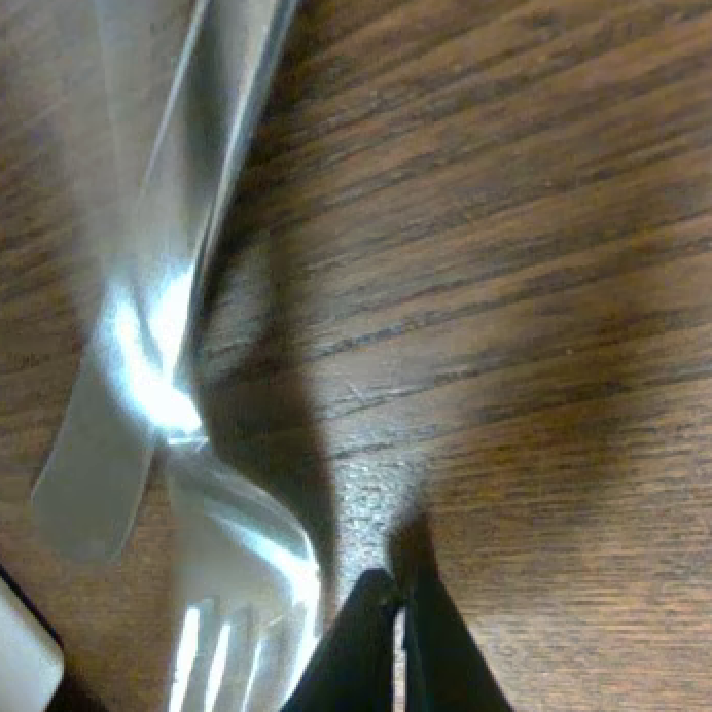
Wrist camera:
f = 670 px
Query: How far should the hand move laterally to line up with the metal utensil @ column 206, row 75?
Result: Just about 1.9 cm to the left.
